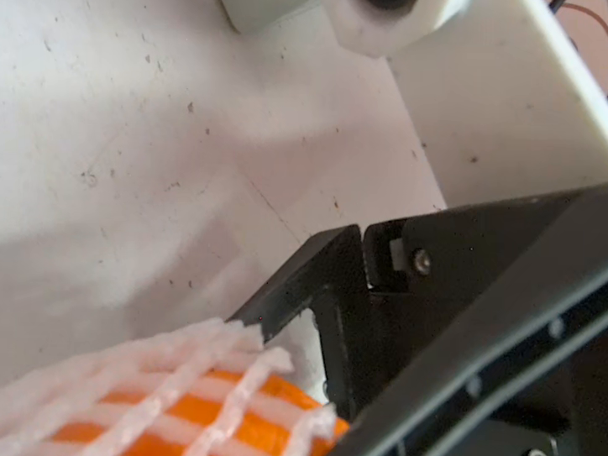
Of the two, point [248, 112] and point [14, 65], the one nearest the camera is point [14, 65].
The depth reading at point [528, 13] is thirteen centimetres.
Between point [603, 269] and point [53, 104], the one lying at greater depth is point [53, 104].
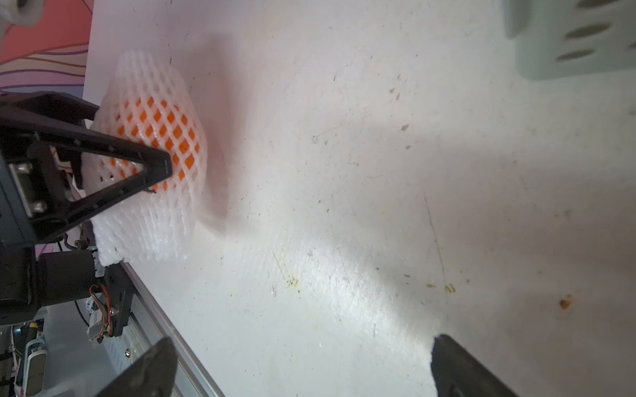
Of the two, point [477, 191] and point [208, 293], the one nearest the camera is point [477, 191].
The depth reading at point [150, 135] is eighteen centimetres.
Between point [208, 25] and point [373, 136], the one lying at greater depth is point [208, 25].
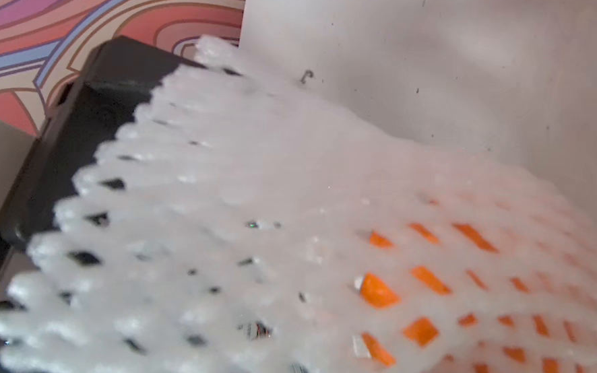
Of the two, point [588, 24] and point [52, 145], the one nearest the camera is point [588, 24].
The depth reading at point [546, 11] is fifteen centimetres.
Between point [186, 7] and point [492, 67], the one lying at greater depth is point [186, 7].
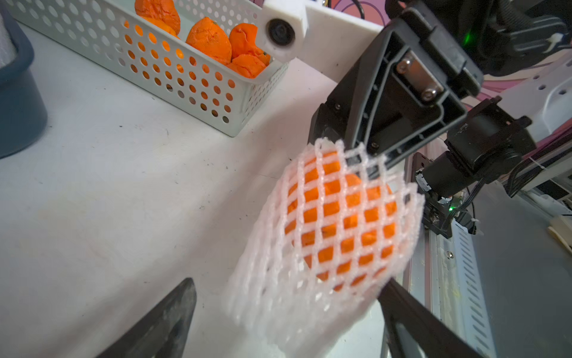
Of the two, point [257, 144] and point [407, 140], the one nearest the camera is point [407, 140].
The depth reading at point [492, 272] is thirty centimetres.
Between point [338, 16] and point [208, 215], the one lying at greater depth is point [208, 215].
